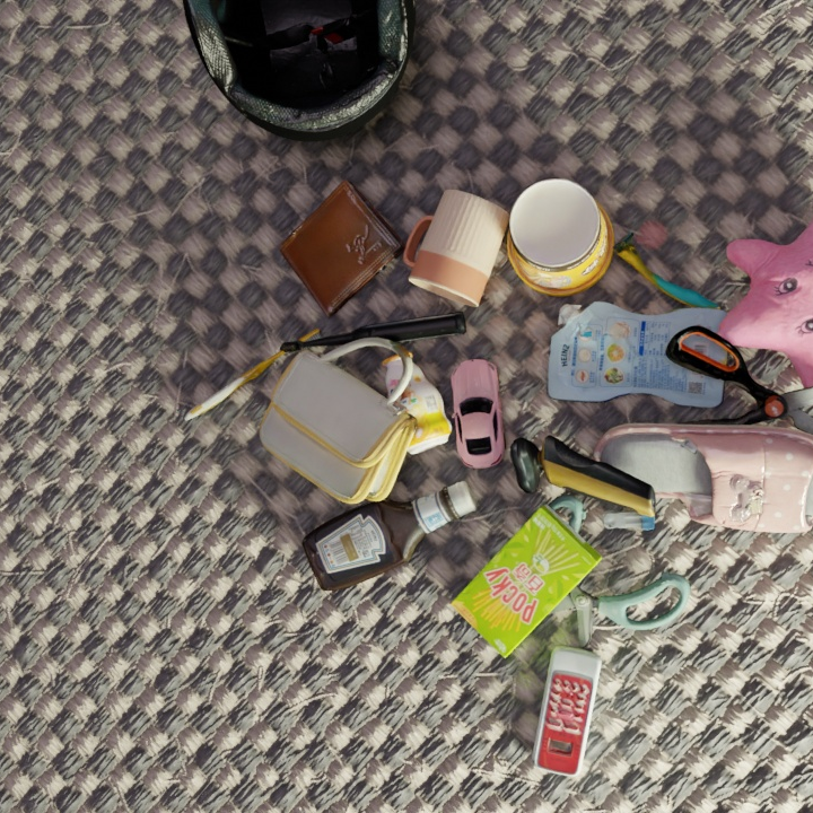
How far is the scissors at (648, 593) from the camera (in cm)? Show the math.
Opposite edges: (555, 499), (588, 644)
Real size across the view ≈ 16.1 cm
Size in the image = √((588 − 555)² + (644 − 499)²) = 149 px
Focal length ≈ 1040 px
Depth = focal length × real size / size in the image = 1040 × 16.1 / 149 = 112.4 cm
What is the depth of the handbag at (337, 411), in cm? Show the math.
Opposite edges: (351, 341), (351, 505)
Real size across the view ≈ 17.7 cm
Size in the image = 505 − 341 = 164 px
Depth = focal length × real size / size in the image = 1040 × 17.7 / 164 = 112.2 cm
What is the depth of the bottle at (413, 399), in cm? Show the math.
Opposite edges: (396, 355), (429, 449)
Real size across the view ≈ 11.0 cm
Size in the image = √((429 − 396)² + (449 − 355)²) = 100 px
Depth = focal length × real size / size in the image = 1040 × 11.0 / 100 = 114.4 cm
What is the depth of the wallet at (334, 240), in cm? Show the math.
Opposite edges: (302, 283), (378, 213)
Real size across the view ≈ 11.7 cm
Size in the image = √((378 − 302)² + (283 − 213)²) = 103 px
Depth = focal length × real size / size in the image = 1040 × 11.7 / 103 = 118.1 cm
